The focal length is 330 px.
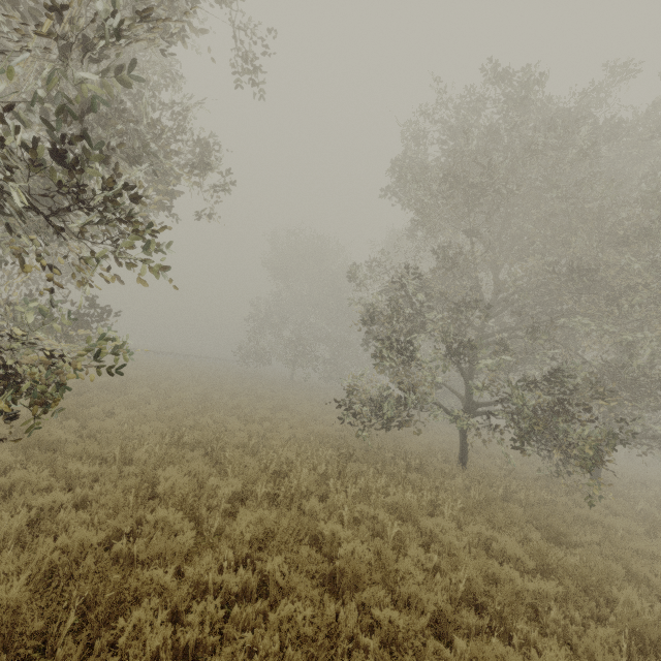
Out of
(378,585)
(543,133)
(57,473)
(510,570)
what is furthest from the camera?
(543,133)

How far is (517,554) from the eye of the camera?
612 centimetres

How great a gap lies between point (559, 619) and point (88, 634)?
646 centimetres

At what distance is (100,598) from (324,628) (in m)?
2.50

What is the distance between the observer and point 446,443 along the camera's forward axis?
700 inches

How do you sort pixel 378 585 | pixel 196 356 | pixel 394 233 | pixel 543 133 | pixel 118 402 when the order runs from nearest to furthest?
pixel 378 585, pixel 543 133, pixel 118 402, pixel 394 233, pixel 196 356

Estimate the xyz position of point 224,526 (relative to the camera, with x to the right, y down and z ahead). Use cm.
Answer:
(-200, 370, 625)

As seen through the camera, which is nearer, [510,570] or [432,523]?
[510,570]

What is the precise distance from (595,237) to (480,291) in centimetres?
392

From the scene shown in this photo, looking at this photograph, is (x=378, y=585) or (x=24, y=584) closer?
(x=24, y=584)

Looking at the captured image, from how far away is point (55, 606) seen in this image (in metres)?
3.49

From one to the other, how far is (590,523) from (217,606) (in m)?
10.7

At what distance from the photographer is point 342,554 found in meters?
5.42

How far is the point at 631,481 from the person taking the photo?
15.7 m

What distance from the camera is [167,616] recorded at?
3.82m

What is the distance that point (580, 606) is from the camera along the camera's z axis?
18.2 ft

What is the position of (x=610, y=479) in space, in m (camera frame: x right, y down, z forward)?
(13.19, 7.02, 15.55)

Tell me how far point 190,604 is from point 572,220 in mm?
13944

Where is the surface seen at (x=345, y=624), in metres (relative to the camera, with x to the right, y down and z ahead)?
(0.19, 3.74, 4.21)

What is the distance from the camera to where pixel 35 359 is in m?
5.10

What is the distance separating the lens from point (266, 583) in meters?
5.01

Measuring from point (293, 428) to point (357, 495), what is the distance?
6.26m
